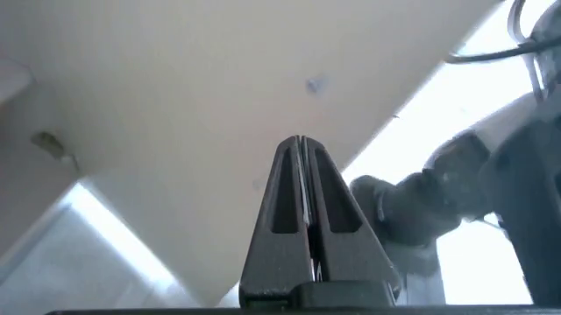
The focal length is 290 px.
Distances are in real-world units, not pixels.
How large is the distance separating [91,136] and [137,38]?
225 mm

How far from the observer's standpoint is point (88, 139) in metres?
0.464

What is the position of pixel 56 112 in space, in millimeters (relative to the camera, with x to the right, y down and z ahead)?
(-348, -75, 441)

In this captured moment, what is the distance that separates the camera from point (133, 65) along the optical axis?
33.6 cm

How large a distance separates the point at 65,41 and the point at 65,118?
15.0 cm

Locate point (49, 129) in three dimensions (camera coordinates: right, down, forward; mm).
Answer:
(-390, -52, 479)

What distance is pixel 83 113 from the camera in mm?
421

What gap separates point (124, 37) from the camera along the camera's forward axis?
1.032 feet

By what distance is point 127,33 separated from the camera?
31.0cm

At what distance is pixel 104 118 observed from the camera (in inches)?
16.36

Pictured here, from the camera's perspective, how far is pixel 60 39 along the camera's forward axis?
13.48 inches

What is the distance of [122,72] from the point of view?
0.348 meters

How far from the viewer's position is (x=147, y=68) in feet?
1.104

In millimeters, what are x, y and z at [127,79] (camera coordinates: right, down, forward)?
(-189, -102, 353)
